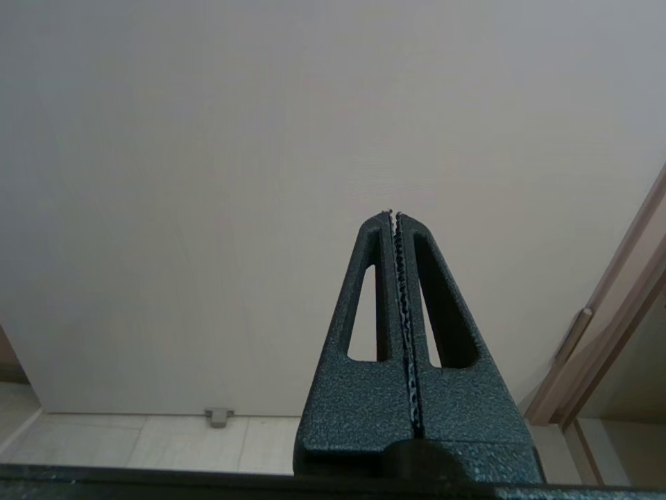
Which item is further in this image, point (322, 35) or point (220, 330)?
point (220, 330)

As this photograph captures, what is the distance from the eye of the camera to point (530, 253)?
2.008 feet

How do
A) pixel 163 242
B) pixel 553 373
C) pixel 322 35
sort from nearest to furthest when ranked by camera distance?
pixel 322 35
pixel 163 242
pixel 553 373

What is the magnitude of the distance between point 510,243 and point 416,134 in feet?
0.701

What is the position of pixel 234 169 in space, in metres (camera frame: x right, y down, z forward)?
(-0.118, -0.098, 0.546)

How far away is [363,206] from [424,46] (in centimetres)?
20.1

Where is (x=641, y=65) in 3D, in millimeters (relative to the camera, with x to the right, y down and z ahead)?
(327, -195, 456)

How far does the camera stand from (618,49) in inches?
17.60

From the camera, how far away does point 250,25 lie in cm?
45.0

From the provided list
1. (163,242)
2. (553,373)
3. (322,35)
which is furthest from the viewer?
(553,373)

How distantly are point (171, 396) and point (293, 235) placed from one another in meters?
0.433

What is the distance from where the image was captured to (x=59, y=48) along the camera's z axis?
473 mm

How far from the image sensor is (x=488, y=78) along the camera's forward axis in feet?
1.542

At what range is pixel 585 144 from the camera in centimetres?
51.1

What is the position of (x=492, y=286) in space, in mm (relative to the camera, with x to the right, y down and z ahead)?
(237, 54, 652)

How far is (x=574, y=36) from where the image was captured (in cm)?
44.1

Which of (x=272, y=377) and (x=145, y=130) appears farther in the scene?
(x=272, y=377)

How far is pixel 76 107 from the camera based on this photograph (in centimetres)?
50.8

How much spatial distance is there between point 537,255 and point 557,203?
0.087 meters

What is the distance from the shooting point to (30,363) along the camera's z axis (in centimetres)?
77.0

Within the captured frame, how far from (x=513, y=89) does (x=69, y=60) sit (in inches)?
18.71

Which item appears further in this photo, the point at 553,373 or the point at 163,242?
the point at 553,373

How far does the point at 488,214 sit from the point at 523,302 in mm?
183
